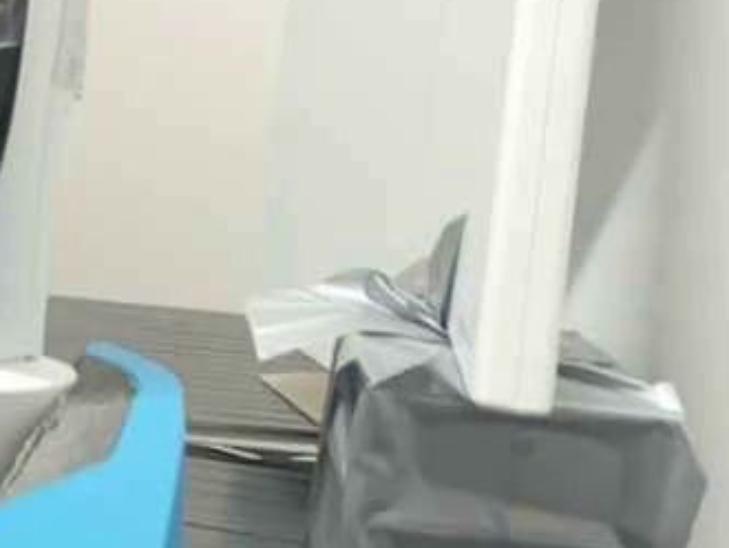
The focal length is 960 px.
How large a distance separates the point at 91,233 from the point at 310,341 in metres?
0.860

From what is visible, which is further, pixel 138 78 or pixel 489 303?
pixel 138 78

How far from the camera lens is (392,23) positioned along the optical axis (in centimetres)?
46.2

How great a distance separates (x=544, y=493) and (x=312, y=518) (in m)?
0.093

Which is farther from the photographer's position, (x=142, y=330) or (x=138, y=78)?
(x=138, y=78)

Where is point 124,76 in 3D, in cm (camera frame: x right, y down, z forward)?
(-27.4, -22.7, 108.3)

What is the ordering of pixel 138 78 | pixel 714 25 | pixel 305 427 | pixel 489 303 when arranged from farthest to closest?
pixel 138 78, pixel 305 427, pixel 714 25, pixel 489 303

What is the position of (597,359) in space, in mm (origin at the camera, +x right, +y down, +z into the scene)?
(73, 27, 313)

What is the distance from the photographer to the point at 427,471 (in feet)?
0.866

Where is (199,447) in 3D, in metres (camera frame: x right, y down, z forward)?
(-0.085, 0.090, 0.491)

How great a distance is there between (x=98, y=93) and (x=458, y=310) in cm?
89.4

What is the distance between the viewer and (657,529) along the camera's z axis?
274 mm

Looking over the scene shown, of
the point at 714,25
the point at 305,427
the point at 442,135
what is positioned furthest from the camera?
the point at 305,427

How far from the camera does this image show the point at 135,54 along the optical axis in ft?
3.537

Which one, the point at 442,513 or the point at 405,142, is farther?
the point at 405,142

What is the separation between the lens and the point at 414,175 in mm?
441

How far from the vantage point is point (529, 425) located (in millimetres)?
265

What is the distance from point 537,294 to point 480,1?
0.648 feet

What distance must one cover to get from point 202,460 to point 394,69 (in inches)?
8.33

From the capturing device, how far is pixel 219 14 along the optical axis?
107.0cm

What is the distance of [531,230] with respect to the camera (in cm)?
24.9

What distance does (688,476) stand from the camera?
27.1cm

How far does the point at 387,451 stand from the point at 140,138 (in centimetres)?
89.7
